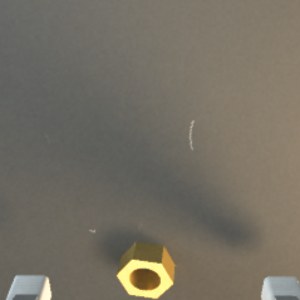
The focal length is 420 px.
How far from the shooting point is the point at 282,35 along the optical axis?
0.100 metres

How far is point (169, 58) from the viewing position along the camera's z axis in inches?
4.17

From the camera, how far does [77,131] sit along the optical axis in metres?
0.120

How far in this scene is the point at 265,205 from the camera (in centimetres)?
12.6

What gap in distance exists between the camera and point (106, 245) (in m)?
0.142

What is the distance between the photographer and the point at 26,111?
4.68 inches

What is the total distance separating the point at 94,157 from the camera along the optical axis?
12.4cm

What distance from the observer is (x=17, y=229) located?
0.142m
